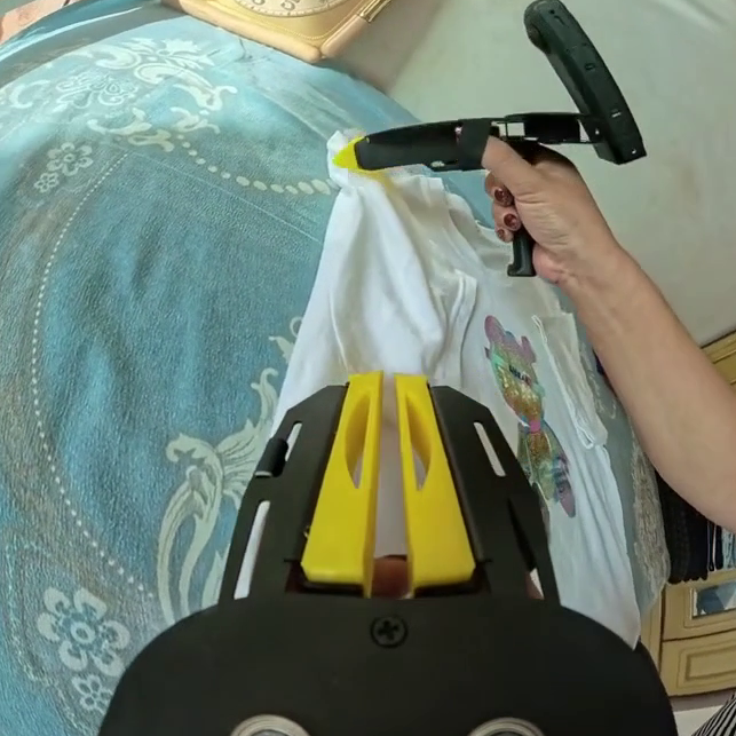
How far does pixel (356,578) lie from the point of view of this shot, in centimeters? 5.9 centimeters
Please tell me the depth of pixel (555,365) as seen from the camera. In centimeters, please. 43.0 centimeters
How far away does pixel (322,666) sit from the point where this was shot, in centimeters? 3.9 centimeters
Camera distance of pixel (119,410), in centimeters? 11.9 centimeters
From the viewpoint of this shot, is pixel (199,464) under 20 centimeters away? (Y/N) Y
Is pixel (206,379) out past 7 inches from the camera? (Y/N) N
